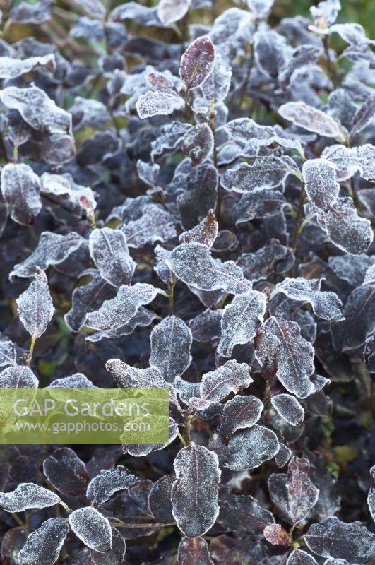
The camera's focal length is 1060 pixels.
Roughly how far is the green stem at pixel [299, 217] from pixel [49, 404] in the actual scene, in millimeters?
~145 millimeters

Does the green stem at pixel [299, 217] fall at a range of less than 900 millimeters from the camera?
yes

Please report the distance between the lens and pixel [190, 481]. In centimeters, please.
~42.3 centimeters

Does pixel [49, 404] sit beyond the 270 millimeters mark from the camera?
yes

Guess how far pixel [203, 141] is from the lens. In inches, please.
~19.3 inches

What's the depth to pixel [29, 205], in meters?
~0.519 meters

